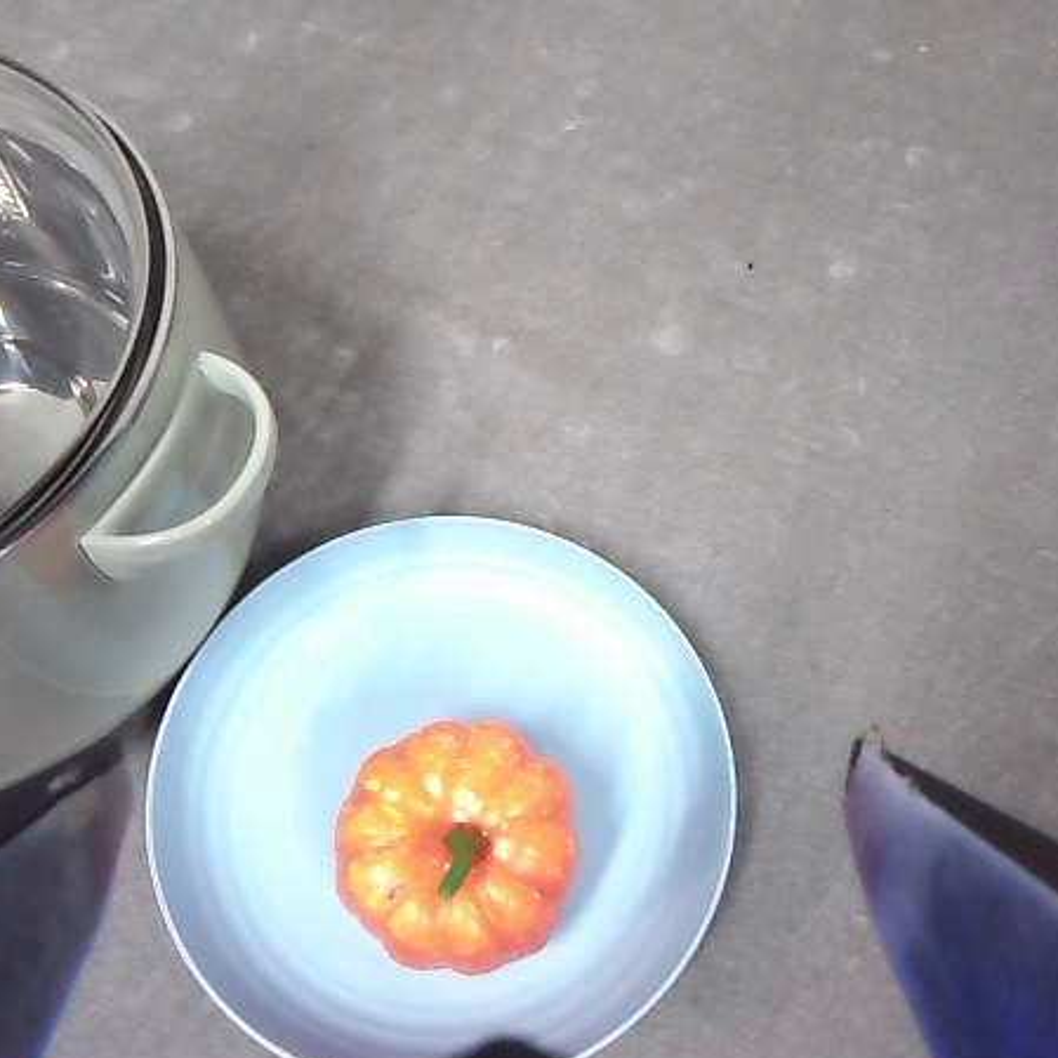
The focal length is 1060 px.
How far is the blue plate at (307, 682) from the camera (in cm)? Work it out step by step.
True span ≈ 18.2 cm
Opposite edges: (381, 527), (490, 1036)
Span in the image = sqrt((490 - 381)^2 + (1036 - 527)^2) = 521 px
Distance from the camera = focal length * true span / span in the image = 1060 * 18.2 / 521 = 37.0 cm
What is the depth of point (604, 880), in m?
0.368
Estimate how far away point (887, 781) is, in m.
0.147
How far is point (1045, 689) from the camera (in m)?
0.393
